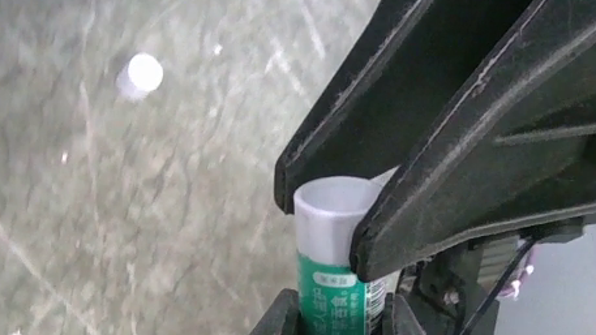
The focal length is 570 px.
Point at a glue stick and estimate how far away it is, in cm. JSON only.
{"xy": [341, 301], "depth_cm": 11.4}
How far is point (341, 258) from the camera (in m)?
0.111
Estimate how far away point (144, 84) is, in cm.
32.3
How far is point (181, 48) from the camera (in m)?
0.369
